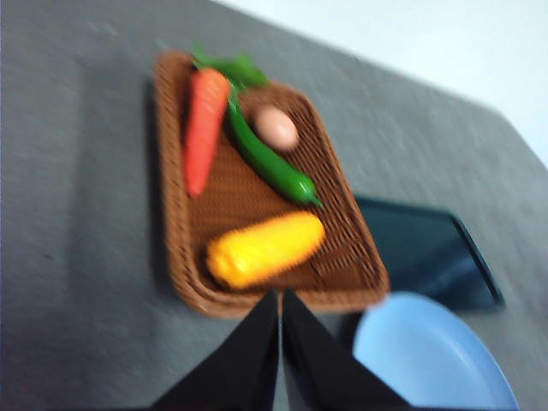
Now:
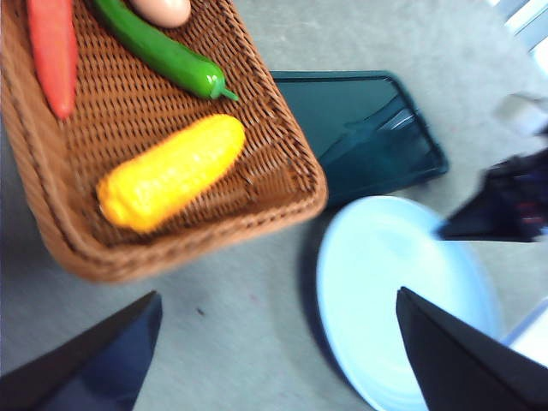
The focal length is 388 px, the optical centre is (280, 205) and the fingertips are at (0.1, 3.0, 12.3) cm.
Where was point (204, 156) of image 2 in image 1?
[292, 240]
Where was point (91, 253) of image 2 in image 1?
[201, 288]
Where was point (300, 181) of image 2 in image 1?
[366, 278]
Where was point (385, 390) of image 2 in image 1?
out of view
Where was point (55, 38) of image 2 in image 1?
[203, 143]
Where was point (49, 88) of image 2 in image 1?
[190, 174]
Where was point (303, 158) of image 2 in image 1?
[371, 259]
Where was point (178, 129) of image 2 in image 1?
[274, 218]
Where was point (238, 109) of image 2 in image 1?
[322, 214]
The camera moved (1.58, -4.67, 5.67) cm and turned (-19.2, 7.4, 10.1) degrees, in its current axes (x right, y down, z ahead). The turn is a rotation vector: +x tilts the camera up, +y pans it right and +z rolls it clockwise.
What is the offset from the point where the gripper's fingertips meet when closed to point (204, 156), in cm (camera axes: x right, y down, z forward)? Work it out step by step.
Same point in image 1: (292, 240)
Lens distortion: small
Corrected for the turn = (292, 240) rotated by (19.2, -7.4, -10.1) degrees = (236, 110)
Parallax in y = 110 − 156 = -46 px
Pixels from centre = 110 − 205 = -95 px
Depth = (focal length × move down − pixels from centre × move ahead) / parallax = (388 × (-4.67) − (-95) × 5.67) / (-46) = (-1811.96 − (-538.65)) / (-46) = -1273.31 / (-46) = 27.7 cm
Right of the camera = (x − centre x) × depth / focal length = (204 − 280) × 27.7 / 388 = -5.4 cm
Down from the camera = (y − centre y) × depth / focal length = (156 − 205) × 27.7 / 388 = -3.5 cm
Offset = (right, down, depth) − fingertips = (-5.4, -3.5, 27.7) − (0.1, 3.0, 12.3) = (-5.5, -6.5, 15.4) cm
Between the fingers? no
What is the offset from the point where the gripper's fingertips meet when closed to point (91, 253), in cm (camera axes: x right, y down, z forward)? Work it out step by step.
Same point in image 1: (201, 288)
Lens distortion: small
Corrected for the turn = (201, 288) rotated by (19.2, -7.4, -10.1) degrees = (154, 175)
Parallax in y = 175 − 253 = -78 px
Pixels from centre = 175 − 205 = -30 px
Depth = (focal length × move down − pixels from centre × move ahead) / parallax = (388 × (-4.67) − (-30) × 5.67) / (-78) = (-1811.96 − (-170.1)) / (-78) = -1641.86 / (-78) = 21.0 cm
Right of the camera = (x − centre x) × depth / focal length = (91 − 280) × 21.0 / 388 = -10.2 cm
Down from the camera = (y − centre y) × depth / focal length = (253 − 205) × 21.0 / 388 = 2.6 cm
Offset = (right, down, depth) − fingertips = (-10.2, 2.6, 21.0) − (0.1, 3.0, 12.3) = (-10.3, -0.4, 8.7) cm
Between the fingers? no
